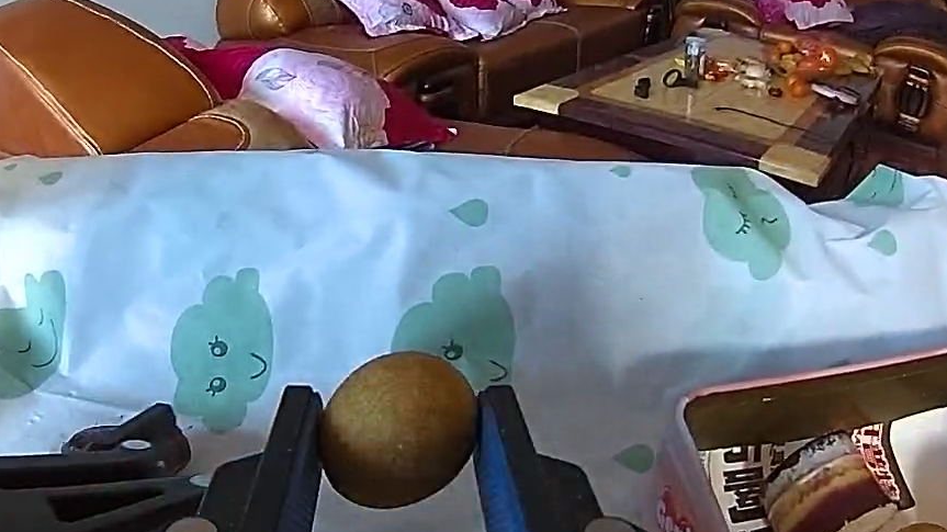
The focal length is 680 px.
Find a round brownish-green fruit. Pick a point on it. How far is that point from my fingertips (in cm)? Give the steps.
Where the fingertips would meet: pixel (397, 418), depth ≈ 12.9 cm
Round brownish-green fruit: pixel (398, 425), depth ≈ 10.8 cm
Ahead = object depth − fingertip depth = 10.8 − 12.9 = -2.1 cm
Right of the fingertips ≈ 0.0 cm
Down from the fingertips ≈ -0.5 cm
Distance = √(ahead² + right² + down²) = √((-2.1)² + 0.0² + (-0.5)²) = 2.2 cm
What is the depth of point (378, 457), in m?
0.107
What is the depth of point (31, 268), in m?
0.275
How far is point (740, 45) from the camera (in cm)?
205.7
